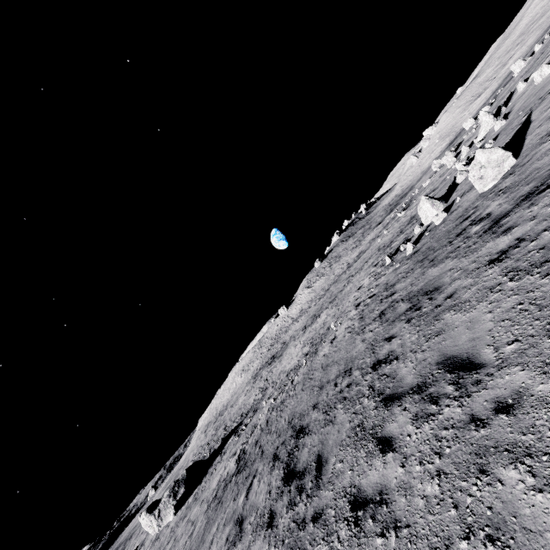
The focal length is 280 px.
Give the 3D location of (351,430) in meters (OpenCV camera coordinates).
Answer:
(1.82, 3.71, 6.58)

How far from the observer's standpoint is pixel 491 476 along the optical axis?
298 cm

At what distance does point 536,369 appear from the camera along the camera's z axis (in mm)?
3424

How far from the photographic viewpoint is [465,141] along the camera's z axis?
29469 mm

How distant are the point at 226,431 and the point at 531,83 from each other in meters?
43.6

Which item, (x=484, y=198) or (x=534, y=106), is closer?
(x=484, y=198)

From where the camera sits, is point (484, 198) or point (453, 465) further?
point (484, 198)

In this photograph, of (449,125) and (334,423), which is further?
(449,125)

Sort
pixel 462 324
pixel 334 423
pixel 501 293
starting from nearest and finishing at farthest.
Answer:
pixel 501 293, pixel 462 324, pixel 334 423

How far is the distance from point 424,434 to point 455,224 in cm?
965

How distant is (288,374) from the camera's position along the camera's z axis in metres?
24.4

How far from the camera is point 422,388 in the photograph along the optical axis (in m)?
5.26

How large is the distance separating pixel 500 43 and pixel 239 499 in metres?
108

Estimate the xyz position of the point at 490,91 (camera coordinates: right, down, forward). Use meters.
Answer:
(42.44, -36.17, 54.22)

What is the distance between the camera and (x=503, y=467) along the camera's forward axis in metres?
2.95

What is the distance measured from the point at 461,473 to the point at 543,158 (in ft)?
29.9

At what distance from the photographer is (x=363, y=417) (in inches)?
255

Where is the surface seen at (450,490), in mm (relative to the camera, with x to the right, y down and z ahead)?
(2099, 2572, 3285)

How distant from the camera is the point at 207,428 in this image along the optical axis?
74.0 m

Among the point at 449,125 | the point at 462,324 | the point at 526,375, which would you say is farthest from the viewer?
the point at 449,125

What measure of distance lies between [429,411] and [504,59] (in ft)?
282

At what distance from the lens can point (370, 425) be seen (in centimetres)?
593

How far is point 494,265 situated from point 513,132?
11555 mm
